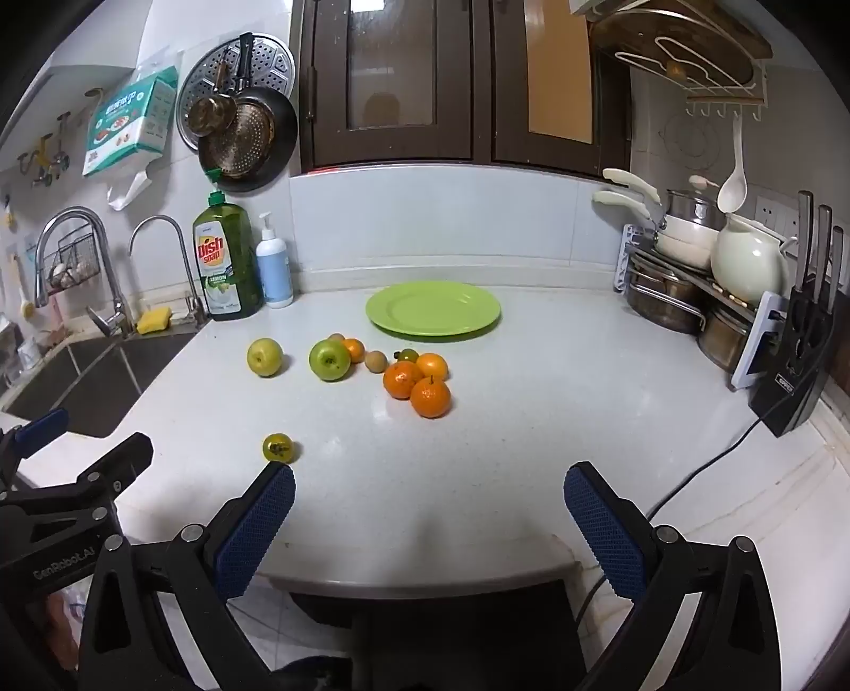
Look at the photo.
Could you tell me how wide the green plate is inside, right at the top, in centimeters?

19.5 centimeters

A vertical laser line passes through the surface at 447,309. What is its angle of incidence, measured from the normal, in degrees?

2°

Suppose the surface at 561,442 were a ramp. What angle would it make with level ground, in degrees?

0°

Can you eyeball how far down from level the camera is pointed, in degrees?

30°

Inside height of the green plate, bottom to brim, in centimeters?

1.6 centimeters

